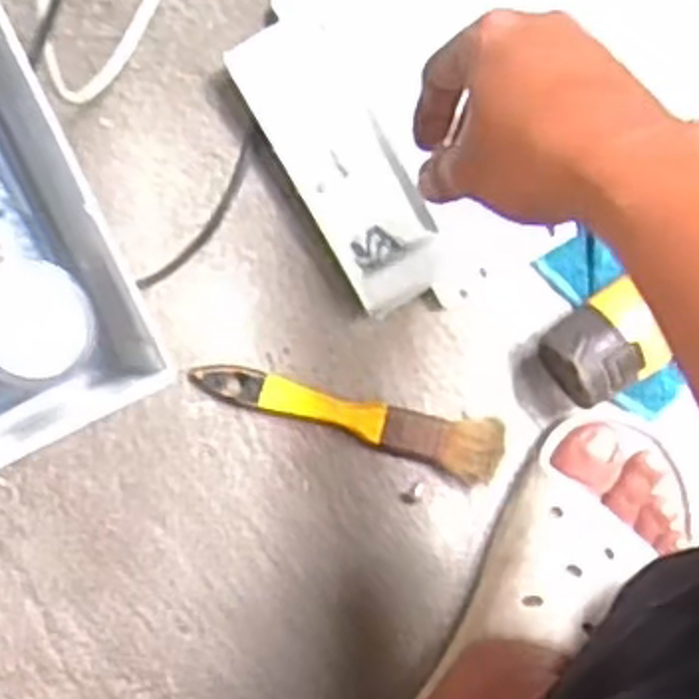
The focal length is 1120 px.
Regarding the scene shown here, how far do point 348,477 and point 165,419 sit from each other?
0.105 metres

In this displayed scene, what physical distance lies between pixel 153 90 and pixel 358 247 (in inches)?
5.36

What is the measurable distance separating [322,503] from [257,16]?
26.6 centimetres

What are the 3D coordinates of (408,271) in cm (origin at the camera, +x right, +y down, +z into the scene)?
(3.2, -4.2, 61.1)

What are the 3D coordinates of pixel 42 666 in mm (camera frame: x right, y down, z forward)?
(-165, 171, 596)

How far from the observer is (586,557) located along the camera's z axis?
0.580 metres

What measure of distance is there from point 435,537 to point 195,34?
30.3 cm

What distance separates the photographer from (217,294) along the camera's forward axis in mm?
607

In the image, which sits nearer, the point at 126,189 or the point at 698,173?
the point at 698,173

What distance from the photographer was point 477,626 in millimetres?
584

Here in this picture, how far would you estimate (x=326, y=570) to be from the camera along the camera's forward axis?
621 mm

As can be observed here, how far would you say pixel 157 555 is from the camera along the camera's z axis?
603mm

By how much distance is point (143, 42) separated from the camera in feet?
1.976

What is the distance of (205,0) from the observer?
1.997 ft

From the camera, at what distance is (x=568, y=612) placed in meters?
0.554

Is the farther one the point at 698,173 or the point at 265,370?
the point at 265,370

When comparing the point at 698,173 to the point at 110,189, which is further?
the point at 110,189

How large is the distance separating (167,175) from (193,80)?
0.053 m

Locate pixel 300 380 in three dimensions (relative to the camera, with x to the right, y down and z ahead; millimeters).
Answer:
(-26, 17, 610)

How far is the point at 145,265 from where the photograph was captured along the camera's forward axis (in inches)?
23.72

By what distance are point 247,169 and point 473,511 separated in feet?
0.738
